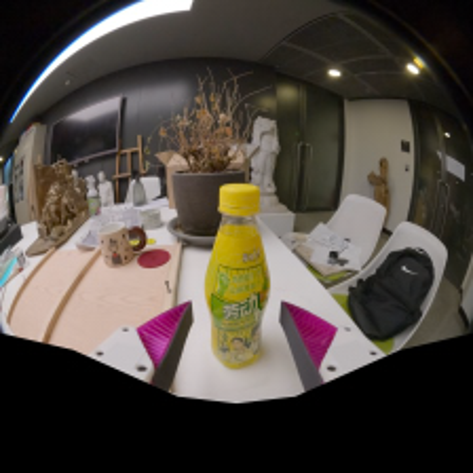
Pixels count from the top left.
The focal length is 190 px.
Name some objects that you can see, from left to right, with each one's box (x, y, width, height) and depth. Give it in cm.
- white statue: [97, 171, 17, 36]; 193.1 cm
- patterned mug: [97, 222, 51, 46]; 37.8 cm
- wooden easel: [112, 135, 34, 68]; 203.1 cm
- white chair: [125, 175, 35, 28]; 171.6 cm
- red round coaster: [137, 249, 34, 19]; 44.8 cm
- yellow plastic bottle: [205, 184, 65, 183]; 14.5 cm
- white statue: [245, 116, 42, 97]; 207.9 cm
- white chair: [325, 194, 61, 72]; 103.1 cm
- brown figurine sculpture: [367, 158, 24, 64]; 229.4 cm

